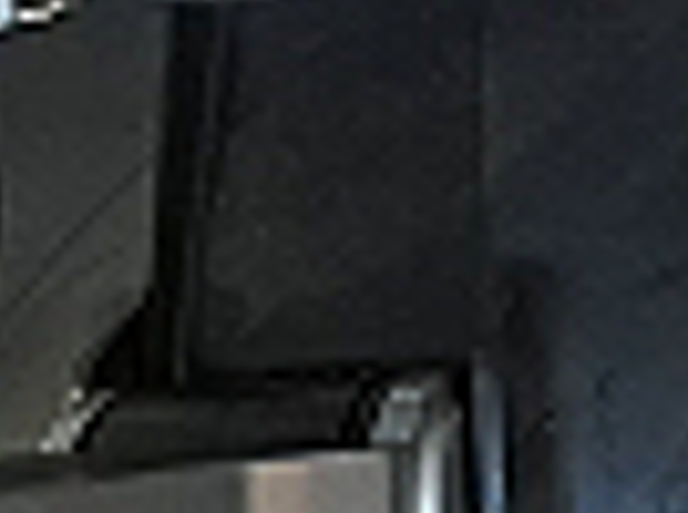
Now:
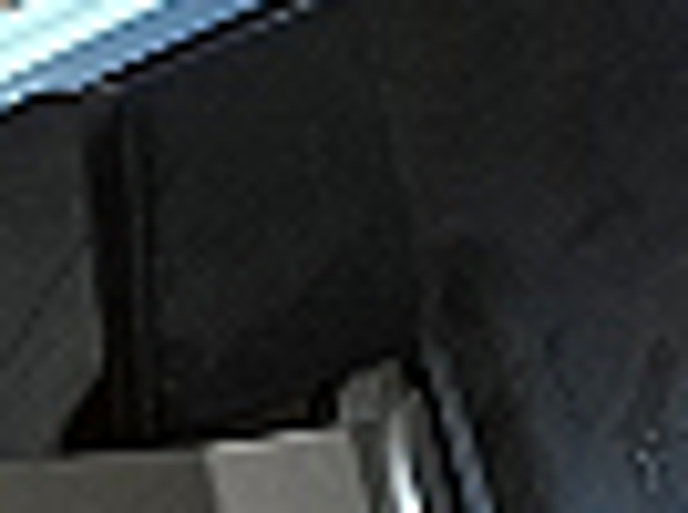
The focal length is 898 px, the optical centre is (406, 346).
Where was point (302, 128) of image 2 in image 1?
[394, 92]
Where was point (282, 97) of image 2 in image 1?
[379, 53]
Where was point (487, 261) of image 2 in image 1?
[556, 286]
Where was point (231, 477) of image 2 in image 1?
[264, 497]
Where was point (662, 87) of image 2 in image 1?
out of view
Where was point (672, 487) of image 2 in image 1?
out of view
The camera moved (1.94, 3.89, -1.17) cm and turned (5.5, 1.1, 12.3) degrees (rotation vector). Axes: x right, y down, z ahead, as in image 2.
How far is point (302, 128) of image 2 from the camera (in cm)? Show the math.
Same point in image 1: (394, 92)
Lens distortion: small
Corrected for the turn = (394, 92) rotated by (-5.5, -1.1, -12.3) degrees = (334, 192)
Disparity in y = 192 - 128 = 64 px
Pixels from centre = 192 - 346 = -154 px
Depth = (focal length * move down - pixels from centre * move ahead) / disparity = (898 * 3.89 - (-154) * (-1.17)) / 64 = (3493.22 - 180.18) / 64 = 3313.04 / 64 = 51.8 cm
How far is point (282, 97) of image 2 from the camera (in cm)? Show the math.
Same point in image 1: (379, 53)
Lens distortion: small
Corrected for the turn = (379, 53) rotated by (-5.5, -1.1, -12.3) degrees = (312, 159)
Disparity in y = 159 - 97 = 62 px
Pixels from centre = 159 - 346 = -187 px
Depth = (focal length * move down - pixels from centre * move ahead) / disparity = (898 * 3.89 - (-187) * (-1.17)) / 62 = (3493.22 - 218.79) / 62 = 3274.43 / 62 = 52.8 cm
